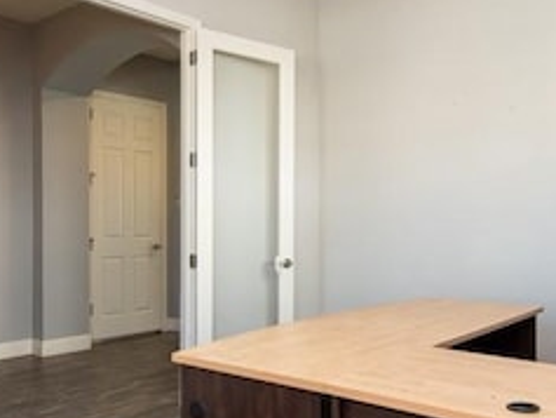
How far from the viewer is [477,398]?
1313mm

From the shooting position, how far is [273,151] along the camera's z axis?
162 inches

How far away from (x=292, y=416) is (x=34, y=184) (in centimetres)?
443

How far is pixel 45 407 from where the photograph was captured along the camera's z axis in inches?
150

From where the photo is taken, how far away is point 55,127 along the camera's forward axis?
5407 mm

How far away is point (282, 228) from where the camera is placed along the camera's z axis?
3.97 m

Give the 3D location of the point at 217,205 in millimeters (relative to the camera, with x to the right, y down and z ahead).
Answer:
(-349, -15, 3764)

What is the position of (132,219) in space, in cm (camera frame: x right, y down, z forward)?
(-140, 12, 617)

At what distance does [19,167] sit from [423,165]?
11.3 feet

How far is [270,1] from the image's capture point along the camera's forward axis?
13.9ft

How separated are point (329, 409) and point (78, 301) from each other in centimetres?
441

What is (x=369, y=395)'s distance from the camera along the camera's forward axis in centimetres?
139

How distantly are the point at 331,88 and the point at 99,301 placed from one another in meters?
3.03

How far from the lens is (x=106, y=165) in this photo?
5.98m

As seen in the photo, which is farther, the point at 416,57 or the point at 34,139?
the point at 34,139

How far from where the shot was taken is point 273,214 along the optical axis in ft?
13.4

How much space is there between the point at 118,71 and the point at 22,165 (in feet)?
4.33

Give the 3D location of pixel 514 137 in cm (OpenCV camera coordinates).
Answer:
(145, -43, 351)

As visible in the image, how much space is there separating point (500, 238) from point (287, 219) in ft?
4.51
